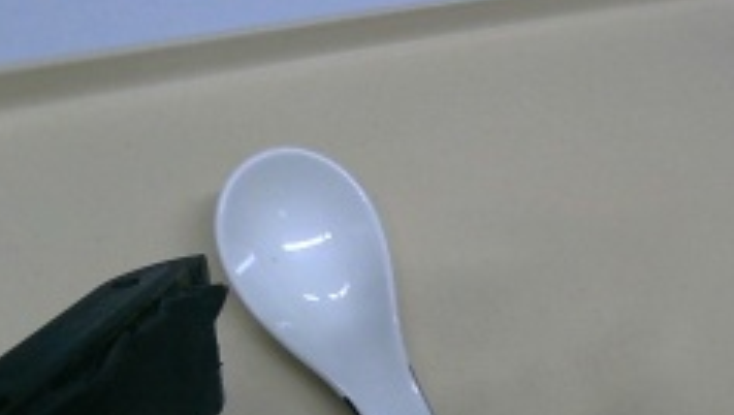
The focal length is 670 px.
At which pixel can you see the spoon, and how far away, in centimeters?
[317, 264], 18.3 centimeters

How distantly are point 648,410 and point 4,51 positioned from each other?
8.83 inches

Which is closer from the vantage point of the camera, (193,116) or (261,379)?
(261,379)

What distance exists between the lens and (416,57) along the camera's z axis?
0.832ft

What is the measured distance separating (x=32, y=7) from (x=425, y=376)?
17.7 cm

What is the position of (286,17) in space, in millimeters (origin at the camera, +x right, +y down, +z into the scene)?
(-28, -69, 260)

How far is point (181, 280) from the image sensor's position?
0.091m

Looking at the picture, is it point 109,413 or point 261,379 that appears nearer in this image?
point 109,413

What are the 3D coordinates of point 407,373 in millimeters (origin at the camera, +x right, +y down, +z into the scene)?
(11, 44, 176)

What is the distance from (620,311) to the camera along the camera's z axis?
0.659ft

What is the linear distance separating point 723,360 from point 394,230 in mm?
112

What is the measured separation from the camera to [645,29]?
0.288 metres

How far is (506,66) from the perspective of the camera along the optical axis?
0.259 metres

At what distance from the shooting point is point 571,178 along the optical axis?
0.231 m

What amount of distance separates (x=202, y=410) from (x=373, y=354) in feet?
0.295

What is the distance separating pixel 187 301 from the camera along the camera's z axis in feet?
0.290

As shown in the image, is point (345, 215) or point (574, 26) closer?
point (345, 215)

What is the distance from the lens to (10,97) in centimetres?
21.0
